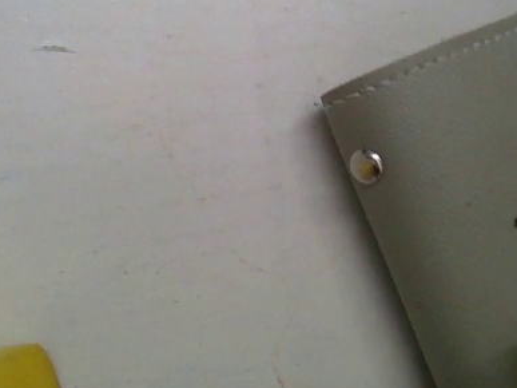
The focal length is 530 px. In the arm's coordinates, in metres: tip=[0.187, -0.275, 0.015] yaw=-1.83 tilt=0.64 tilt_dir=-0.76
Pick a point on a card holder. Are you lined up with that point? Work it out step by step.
Card holder: at (498, 241)
Spot straight below the gripper: (267, 345)
Offset right in the picture ≈ 0.039 m
Offset up in the picture ≈ 0.020 m
Picture right, in the arm's axes = (cos(yaw), sin(yaw)) = (cos(-1.83), sin(-1.83)) = (-0.256, -0.967)
Picture up, in the arm's axes = (-sin(yaw), cos(yaw)) = (0.967, -0.256)
Move = offset right × picture right + offset up × picture up = 0.039 × (-0.256, -0.967) + 0.020 × (0.967, -0.256) = (0.009, -0.043) m
Goal = tip + move = (0.187, -0.275) + (0.009, -0.043) = (0.196, -0.318) m
Length of the move = √(0.009² + (-0.043)²) = 0.044 m
Lined up (within 0.02 m)? 0.044 ≥ 0.02, so no
